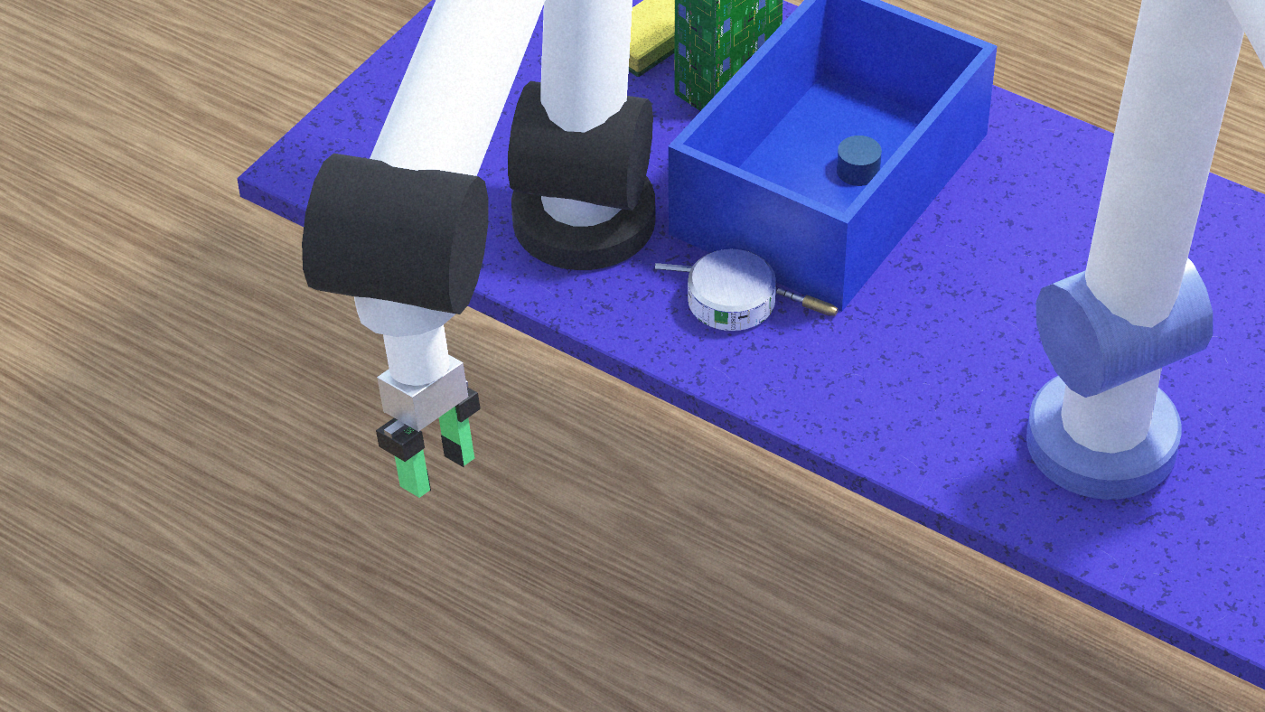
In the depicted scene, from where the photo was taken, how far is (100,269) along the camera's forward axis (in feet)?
11.77

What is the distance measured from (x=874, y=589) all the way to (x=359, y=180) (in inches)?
52.80

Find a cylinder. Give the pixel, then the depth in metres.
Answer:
[858, 160], 2.649 metres

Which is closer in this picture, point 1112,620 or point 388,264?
point 388,264

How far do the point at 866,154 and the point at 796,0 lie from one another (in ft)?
4.39

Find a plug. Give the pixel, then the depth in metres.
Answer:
(810,303), 2.545 metres

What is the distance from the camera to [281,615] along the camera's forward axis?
3.18 meters

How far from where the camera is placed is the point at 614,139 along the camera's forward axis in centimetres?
250.2

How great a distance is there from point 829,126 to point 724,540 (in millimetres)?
708

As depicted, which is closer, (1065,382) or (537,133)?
(1065,382)

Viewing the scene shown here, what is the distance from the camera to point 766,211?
2.52 metres

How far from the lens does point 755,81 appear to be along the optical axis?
2633mm

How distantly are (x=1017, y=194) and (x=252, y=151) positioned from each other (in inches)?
56.59

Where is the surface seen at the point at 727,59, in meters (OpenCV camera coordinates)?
(0.098, -0.305, 2.692)

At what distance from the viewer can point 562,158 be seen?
2513 mm

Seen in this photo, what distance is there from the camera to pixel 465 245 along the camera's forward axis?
204.1 centimetres

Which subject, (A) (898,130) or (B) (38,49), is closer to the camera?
(A) (898,130)

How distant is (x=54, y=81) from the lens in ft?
12.64

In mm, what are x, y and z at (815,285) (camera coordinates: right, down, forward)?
(178, -69, 2547)
